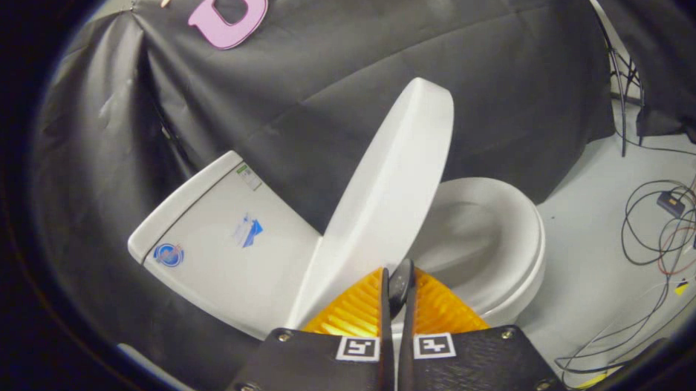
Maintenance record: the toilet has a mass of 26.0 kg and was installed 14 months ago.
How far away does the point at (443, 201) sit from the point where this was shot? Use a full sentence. From the viewpoint of this photo, the point at (443, 201) is 39.3 centimetres away.
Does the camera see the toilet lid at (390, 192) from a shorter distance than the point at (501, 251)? Yes.
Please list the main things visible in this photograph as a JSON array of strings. ["toilet", "black sheet", "pink curved object", "cables", "gripper", "blue stickers", "floor"]
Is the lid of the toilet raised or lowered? It is raised.
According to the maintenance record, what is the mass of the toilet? 26.0 kg
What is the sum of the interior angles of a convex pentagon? The interior angles of a convex pentagon sum to 540 degrees.
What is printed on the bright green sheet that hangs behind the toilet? The sheet hanging behind the toilet is black rather than bright green, and no print is visible on it.
